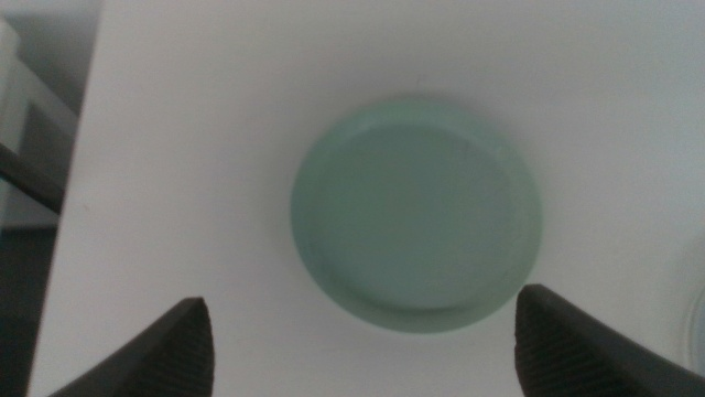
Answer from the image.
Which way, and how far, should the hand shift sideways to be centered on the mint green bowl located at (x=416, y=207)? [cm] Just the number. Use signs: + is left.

-4.6

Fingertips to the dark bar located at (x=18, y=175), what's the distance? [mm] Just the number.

322

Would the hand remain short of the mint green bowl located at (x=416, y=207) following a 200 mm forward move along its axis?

Yes.

